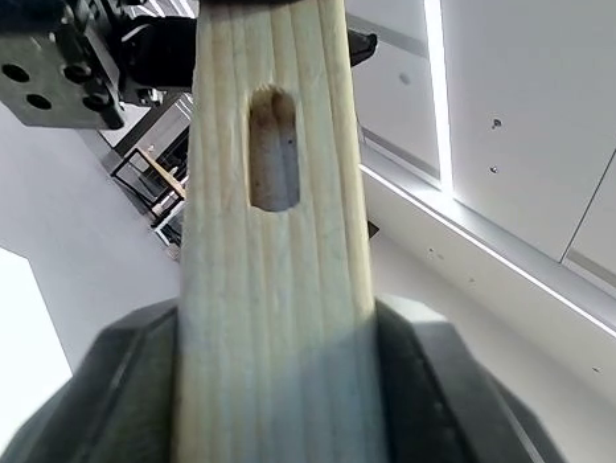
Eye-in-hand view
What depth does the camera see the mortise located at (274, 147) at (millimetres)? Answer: Close to 107 mm.
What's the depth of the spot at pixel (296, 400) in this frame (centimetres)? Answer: Roughly 7.7 cm from the viewpoint.
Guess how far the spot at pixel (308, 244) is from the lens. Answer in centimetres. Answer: Maybe 9.0 cm.
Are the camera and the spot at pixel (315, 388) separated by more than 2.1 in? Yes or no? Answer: Yes.
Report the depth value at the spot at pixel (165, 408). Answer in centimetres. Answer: It's 7.4 cm away.
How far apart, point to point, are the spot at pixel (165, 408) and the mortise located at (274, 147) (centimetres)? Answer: approx 6.7 cm
